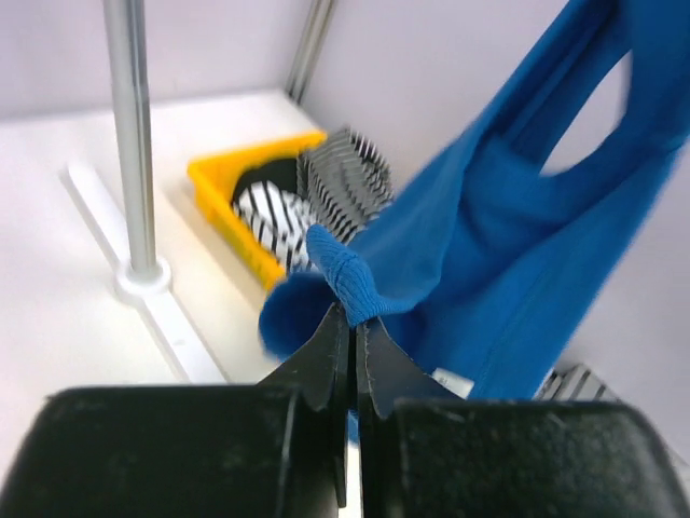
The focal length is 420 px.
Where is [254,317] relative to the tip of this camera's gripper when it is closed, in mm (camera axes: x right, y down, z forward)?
(-114, 50, 350)

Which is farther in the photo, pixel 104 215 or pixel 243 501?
pixel 104 215

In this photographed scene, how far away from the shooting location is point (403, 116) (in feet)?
2.359

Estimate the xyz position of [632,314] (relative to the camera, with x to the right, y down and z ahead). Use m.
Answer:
(0.397, 0.077, 0.586)

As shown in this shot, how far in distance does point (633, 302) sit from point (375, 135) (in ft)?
1.613

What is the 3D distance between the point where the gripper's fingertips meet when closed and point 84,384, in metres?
0.358

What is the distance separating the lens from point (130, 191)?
34.5cm

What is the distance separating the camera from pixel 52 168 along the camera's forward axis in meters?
0.519

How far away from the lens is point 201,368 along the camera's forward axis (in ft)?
1.378

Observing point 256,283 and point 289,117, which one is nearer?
point 256,283

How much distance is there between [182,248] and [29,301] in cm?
16.3

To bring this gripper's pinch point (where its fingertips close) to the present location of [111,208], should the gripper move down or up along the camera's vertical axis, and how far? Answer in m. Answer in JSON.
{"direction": "up", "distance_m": 0.079}

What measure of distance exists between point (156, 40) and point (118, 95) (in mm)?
395

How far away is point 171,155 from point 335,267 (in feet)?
1.841

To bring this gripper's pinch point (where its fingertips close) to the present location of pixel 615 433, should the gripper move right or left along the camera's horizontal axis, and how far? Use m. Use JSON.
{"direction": "right", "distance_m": 0.019}

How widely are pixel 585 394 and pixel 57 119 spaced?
855mm

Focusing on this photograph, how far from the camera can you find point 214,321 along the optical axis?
1.562ft

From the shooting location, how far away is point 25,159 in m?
0.513

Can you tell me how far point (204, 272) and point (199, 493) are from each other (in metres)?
0.509

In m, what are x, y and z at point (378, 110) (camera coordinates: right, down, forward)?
(0.051, -0.266, 0.750)

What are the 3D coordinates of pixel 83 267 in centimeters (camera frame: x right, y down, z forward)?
(-29.2, 0.8, 45.7)

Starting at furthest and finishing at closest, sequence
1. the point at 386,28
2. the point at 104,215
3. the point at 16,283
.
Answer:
the point at 386,28, the point at 104,215, the point at 16,283

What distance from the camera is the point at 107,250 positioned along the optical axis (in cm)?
47.0

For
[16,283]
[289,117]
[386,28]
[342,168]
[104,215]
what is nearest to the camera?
[16,283]

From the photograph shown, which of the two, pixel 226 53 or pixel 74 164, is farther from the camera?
pixel 226 53

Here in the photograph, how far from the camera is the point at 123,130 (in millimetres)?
299

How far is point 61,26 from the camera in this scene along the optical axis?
1.655ft
